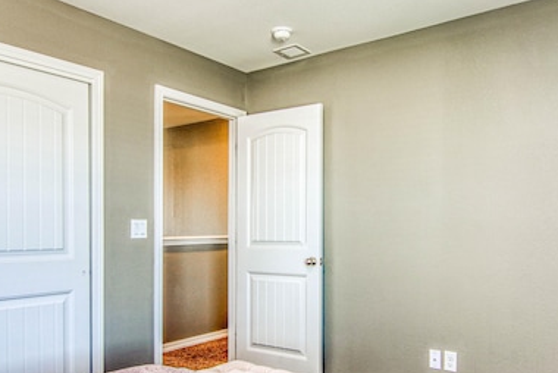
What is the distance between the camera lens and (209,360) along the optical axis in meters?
4.20

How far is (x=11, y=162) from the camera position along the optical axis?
2.57 metres

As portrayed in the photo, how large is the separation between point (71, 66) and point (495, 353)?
2.91 m

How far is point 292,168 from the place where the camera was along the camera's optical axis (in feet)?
11.7

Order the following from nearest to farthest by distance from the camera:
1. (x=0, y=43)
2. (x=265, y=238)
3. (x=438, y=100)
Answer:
(x=0, y=43) → (x=438, y=100) → (x=265, y=238)

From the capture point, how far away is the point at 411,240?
3105mm

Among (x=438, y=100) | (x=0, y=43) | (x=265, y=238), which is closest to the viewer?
(x=0, y=43)

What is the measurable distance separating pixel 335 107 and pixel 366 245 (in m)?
1.00

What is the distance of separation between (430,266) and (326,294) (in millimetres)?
796

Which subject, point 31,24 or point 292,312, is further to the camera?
point 292,312

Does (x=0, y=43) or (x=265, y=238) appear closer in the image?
(x=0, y=43)

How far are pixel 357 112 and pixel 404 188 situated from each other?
644 mm

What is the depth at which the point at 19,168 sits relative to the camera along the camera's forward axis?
2.60 metres

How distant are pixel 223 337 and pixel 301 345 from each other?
2025 millimetres

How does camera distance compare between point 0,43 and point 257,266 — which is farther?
point 257,266

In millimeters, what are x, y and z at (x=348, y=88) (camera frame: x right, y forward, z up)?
(486, 3496, 666)

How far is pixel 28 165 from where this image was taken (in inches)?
104

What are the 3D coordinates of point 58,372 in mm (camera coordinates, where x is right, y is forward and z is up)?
(-1220, 2647, -1028)

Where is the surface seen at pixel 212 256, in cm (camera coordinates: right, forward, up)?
(-71, 521, -75)

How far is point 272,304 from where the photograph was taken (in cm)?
357

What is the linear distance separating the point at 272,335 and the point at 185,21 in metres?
2.19

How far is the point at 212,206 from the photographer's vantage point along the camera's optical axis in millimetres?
5424

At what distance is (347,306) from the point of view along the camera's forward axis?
335 cm
